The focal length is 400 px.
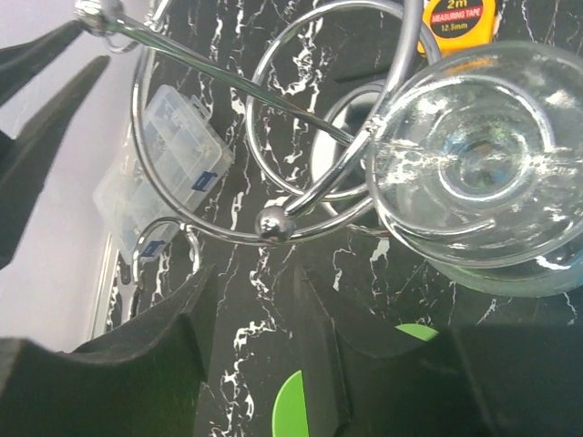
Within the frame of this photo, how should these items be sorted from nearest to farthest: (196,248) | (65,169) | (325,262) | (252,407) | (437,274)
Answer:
1. (437,274)
2. (325,262)
3. (252,407)
4. (196,248)
5. (65,169)

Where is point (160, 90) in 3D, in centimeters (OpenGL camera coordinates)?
(-16.5, 16.1, -48.5)

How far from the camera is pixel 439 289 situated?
34.8 cm

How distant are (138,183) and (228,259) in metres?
0.16

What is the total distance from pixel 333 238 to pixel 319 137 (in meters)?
0.10

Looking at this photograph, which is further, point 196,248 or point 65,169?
point 65,169

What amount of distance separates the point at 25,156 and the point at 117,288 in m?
0.43

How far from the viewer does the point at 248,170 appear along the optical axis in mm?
461

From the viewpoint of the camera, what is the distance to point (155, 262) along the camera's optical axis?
1.746 ft

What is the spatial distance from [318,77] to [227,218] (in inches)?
7.46

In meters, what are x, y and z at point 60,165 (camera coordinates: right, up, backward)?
(-0.354, 0.082, -0.577)

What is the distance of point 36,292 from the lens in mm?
583

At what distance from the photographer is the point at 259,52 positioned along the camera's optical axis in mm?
463

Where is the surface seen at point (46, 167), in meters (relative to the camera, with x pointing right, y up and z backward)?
(-0.122, 0.026, -0.186)

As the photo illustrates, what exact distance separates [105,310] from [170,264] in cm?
16.7

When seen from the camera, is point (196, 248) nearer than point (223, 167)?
No

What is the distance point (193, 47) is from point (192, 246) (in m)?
0.27

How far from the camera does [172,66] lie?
539 mm

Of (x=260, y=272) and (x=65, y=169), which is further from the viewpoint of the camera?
(x=65, y=169)

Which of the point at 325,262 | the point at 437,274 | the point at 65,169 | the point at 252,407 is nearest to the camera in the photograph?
the point at 437,274

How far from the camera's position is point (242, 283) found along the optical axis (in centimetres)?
45.4

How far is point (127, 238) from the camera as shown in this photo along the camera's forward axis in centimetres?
49.9

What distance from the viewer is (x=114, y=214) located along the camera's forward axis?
0.52 m
